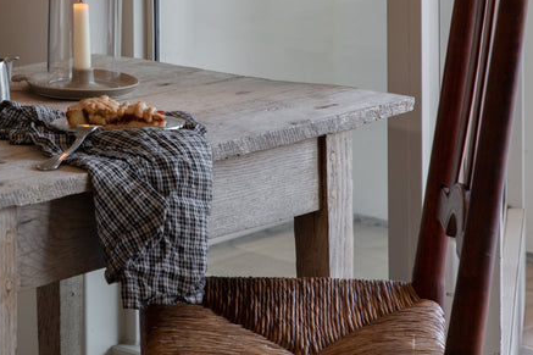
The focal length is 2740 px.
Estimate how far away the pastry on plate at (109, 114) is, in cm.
328.0
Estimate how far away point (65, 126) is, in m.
3.277
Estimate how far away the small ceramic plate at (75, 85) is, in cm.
350.5
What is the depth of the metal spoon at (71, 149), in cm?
317.7
